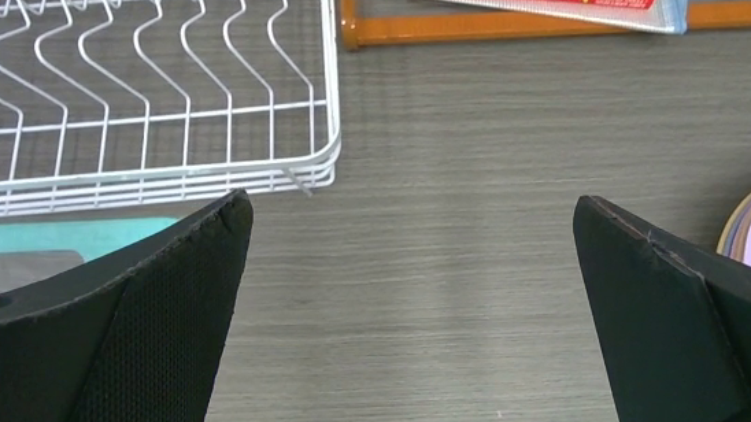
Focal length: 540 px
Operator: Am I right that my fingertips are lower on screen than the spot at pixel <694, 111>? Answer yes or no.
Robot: yes
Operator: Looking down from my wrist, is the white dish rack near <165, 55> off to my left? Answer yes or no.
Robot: yes
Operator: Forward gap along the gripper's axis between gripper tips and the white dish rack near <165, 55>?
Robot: 0.248 m
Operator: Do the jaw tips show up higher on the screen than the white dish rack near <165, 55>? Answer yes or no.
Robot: no
